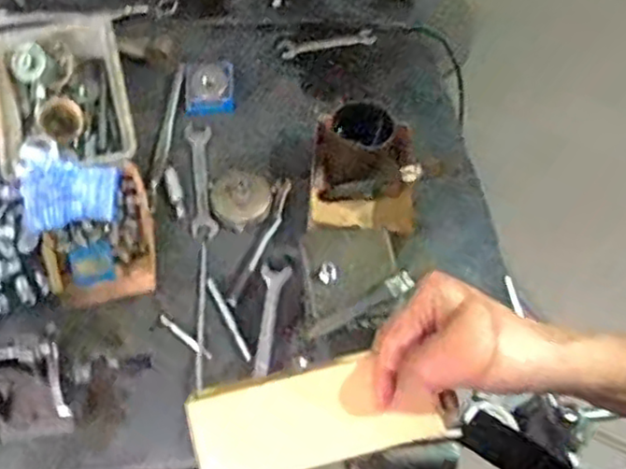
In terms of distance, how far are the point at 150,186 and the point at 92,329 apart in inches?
7.82

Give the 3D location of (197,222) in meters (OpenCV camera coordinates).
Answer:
(-0.150, -0.015, 0.877)

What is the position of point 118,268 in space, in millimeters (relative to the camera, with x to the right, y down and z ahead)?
(-241, 42, 833)

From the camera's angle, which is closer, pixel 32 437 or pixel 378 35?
pixel 32 437

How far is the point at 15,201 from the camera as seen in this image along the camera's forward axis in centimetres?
84.7

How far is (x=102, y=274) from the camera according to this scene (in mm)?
828

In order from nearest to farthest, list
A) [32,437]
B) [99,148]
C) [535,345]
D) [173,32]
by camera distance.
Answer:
[535,345] → [32,437] → [99,148] → [173,32]

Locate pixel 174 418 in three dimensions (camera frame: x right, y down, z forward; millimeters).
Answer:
(-161, 208, 793)

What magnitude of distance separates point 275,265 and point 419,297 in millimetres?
453

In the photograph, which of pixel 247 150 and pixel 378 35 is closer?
pixel 247 150

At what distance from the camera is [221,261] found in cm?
86.1

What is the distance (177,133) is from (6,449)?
44.9cm

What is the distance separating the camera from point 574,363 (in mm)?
430

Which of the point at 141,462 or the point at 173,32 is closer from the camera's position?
the point at 141,462

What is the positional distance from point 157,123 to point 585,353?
2.125 ft

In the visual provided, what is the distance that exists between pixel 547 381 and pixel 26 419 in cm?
56.1

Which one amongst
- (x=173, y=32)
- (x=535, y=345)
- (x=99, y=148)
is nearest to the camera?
(x=535, y=345)

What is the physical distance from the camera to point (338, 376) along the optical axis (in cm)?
45.7

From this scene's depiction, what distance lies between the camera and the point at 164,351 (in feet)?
2.652

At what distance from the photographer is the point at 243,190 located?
0.900 meters

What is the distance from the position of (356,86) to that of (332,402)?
0.629 metres

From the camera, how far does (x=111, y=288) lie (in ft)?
2.693

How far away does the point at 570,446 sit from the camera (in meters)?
0.645
